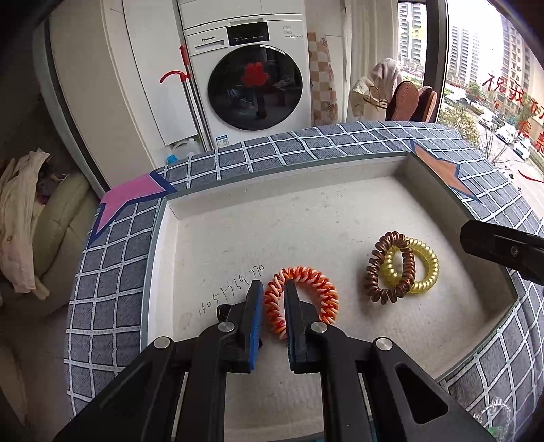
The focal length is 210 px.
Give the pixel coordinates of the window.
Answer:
(493, 85)

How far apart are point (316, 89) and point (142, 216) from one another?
1213mm

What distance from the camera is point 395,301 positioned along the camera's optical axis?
0.121m

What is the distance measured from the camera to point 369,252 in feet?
0.543

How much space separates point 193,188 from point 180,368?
0.175 m

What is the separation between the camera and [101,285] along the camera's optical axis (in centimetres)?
17.5

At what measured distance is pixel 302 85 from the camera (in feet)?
3.077

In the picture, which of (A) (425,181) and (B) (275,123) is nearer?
(A) (425,181)

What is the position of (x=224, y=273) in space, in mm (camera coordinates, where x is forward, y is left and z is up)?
(169, 41, -34)

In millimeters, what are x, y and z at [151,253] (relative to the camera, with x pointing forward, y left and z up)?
(152, 102, -18)

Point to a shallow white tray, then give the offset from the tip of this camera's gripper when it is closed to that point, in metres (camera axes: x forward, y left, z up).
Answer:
(333,184), offset (0.091, -0.066, 0.088)

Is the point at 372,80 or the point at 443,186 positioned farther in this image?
the point at 372,80

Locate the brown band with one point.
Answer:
(381, 269)

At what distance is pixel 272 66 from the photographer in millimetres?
815

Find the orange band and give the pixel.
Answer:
(320, 287)

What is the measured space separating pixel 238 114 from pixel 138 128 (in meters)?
0.536

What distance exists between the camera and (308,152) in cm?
27.6

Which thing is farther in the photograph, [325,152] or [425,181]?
[325,152]

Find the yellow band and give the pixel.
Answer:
[425, 269]

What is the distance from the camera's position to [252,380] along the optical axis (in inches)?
4.46

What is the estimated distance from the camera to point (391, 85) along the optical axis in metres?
0.614

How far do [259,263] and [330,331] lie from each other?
103mm
